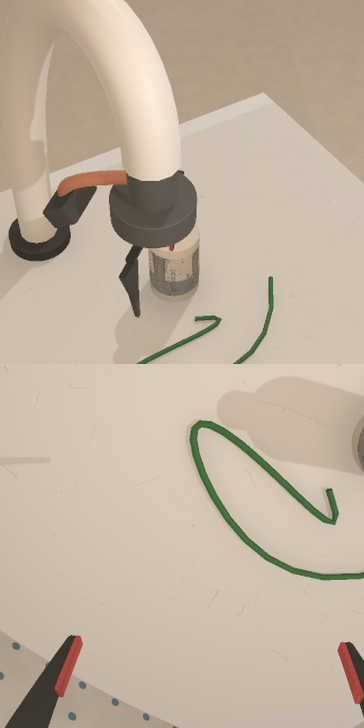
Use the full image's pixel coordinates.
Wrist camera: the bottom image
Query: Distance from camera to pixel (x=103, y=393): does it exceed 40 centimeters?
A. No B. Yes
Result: A.
